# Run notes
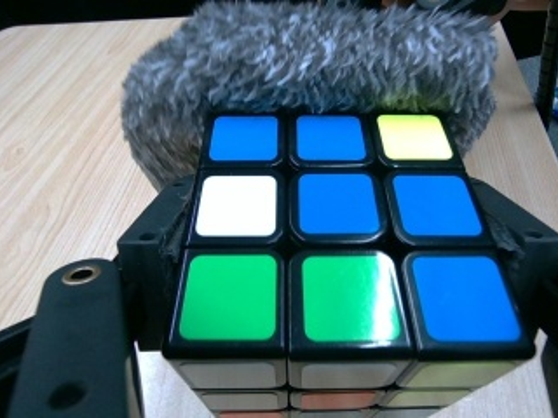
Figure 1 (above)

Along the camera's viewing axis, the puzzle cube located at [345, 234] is 7.4 cm out.
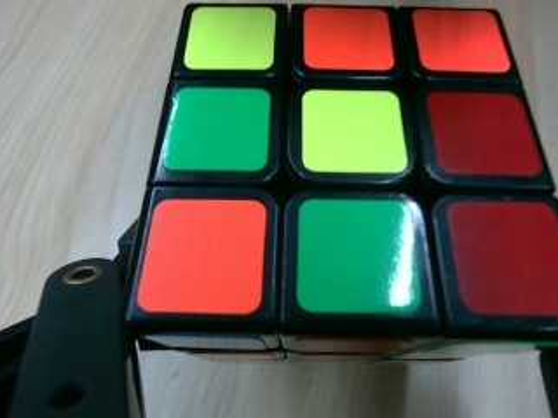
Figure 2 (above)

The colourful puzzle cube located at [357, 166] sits 6.8 cm from the camera.
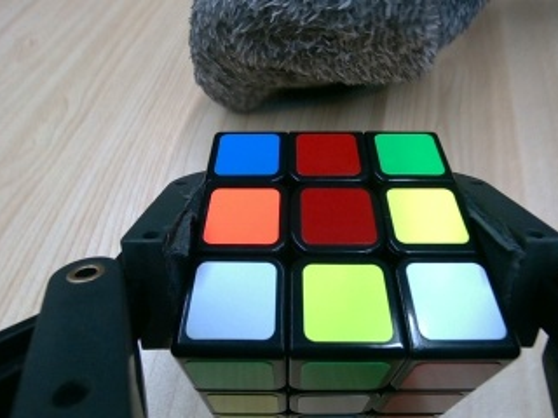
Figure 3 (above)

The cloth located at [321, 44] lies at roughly 16.3 cm from the camera.
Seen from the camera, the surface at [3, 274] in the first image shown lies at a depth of 25.0 cm.
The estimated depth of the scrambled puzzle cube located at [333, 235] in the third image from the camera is 7.9 cm.
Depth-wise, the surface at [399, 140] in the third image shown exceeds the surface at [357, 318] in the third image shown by 3.0 cm.
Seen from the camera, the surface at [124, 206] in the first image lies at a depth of 27.3 cm.
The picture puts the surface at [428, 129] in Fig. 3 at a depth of 20.2 cm.
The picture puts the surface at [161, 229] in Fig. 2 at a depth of 6.6 cm.
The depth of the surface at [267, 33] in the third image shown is 16.5 cm.
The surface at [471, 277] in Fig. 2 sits 5.9 cm from the camera.
